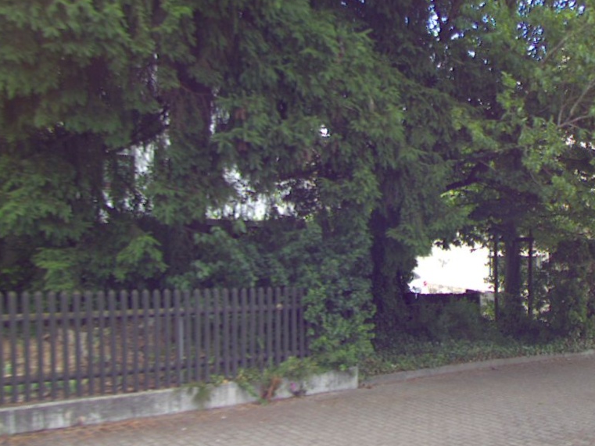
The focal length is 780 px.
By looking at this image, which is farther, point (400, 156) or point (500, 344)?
point (500, 344)

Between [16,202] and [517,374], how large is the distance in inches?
256

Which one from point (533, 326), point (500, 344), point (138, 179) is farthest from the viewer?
point (533, 326)

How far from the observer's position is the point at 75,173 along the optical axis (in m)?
8.33

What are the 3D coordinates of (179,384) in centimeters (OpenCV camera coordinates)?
(-113, 150, 747)

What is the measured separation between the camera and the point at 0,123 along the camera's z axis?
8.14m

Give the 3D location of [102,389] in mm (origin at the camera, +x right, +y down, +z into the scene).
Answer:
(-1751, 1448, 7012)

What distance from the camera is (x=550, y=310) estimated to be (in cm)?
1238

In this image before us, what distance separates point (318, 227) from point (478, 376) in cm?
292

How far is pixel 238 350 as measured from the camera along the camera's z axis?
8.13 m

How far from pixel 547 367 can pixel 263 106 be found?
5.69 metres

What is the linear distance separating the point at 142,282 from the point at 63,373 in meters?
1.86

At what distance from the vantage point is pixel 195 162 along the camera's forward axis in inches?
317

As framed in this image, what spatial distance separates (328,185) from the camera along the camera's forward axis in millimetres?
8393

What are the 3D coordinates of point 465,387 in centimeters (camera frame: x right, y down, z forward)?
(200, 188, 902)

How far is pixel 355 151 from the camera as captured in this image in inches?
333

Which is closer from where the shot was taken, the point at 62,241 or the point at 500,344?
the point at 62,241

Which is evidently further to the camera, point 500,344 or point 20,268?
point 500,344

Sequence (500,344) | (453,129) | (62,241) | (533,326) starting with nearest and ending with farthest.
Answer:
1. (62,241)
2. (453,129)
3. (500,344)
4. (533,326)

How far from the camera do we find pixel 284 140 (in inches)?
312

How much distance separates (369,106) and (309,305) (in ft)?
7.09

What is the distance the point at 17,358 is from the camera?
24.8 ft

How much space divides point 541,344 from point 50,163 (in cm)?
794
